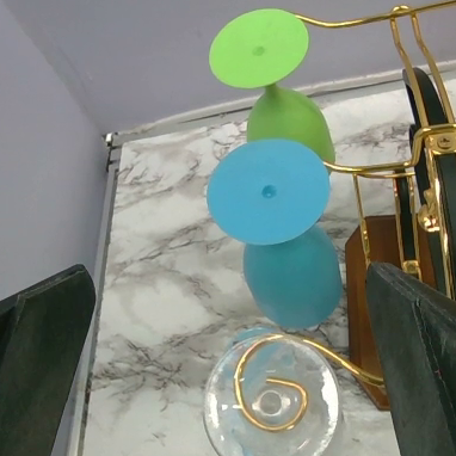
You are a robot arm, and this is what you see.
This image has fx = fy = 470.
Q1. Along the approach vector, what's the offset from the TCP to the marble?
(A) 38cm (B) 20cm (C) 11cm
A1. B

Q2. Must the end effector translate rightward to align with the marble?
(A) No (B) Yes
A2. A

